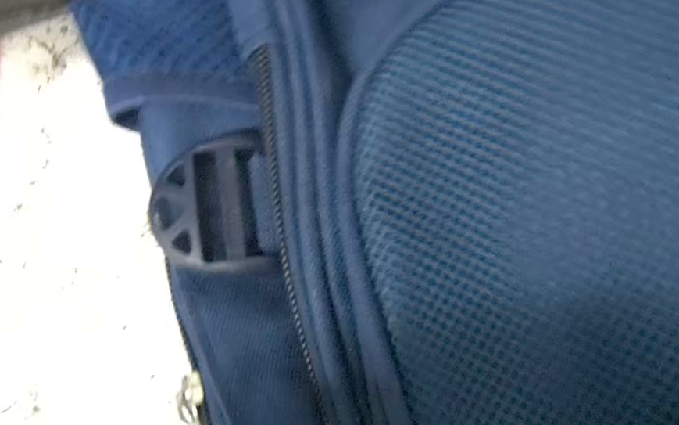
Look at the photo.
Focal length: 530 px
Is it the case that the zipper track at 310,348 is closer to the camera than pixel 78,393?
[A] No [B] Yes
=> [B]
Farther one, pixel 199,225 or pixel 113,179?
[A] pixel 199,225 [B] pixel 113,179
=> [B]
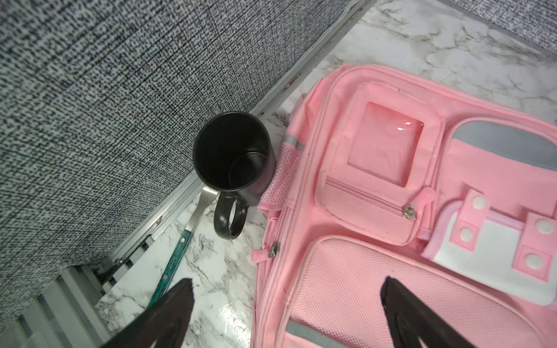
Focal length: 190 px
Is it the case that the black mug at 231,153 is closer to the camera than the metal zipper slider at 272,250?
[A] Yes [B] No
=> [B]
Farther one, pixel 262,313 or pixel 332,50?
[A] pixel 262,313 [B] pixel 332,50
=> [B]
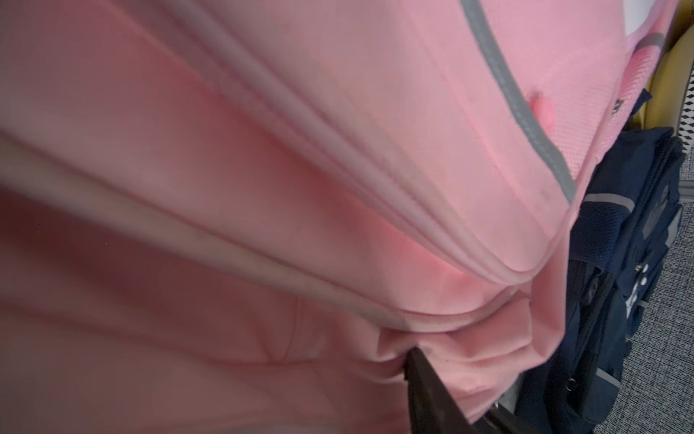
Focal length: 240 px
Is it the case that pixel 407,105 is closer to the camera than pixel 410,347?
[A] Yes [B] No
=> [A]
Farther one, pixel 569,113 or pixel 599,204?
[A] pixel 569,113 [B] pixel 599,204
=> [B]
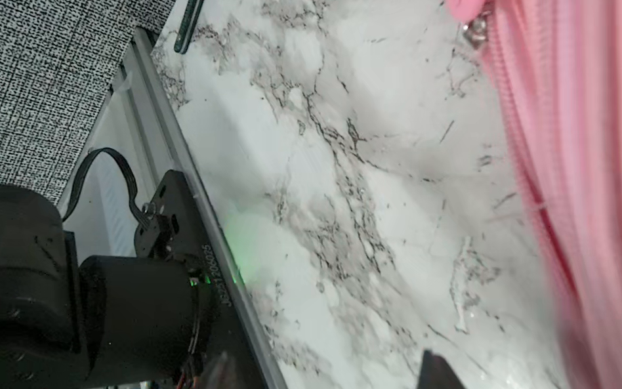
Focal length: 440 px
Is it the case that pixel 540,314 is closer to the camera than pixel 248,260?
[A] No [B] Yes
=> [B]
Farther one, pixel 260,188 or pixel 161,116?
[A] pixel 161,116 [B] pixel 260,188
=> [A]
